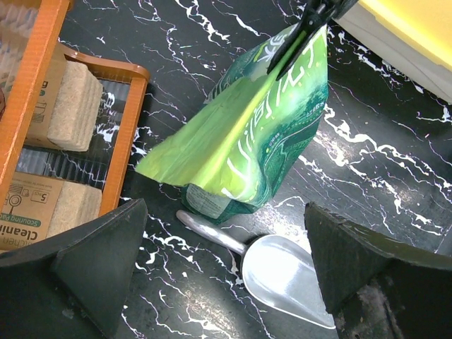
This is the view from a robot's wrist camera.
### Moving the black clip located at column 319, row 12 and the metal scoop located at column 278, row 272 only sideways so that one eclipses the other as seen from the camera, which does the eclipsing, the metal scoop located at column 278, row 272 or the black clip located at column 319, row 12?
the black clip

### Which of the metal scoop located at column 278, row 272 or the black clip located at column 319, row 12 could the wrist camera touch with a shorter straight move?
the black clip

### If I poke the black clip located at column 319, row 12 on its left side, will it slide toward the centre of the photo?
no

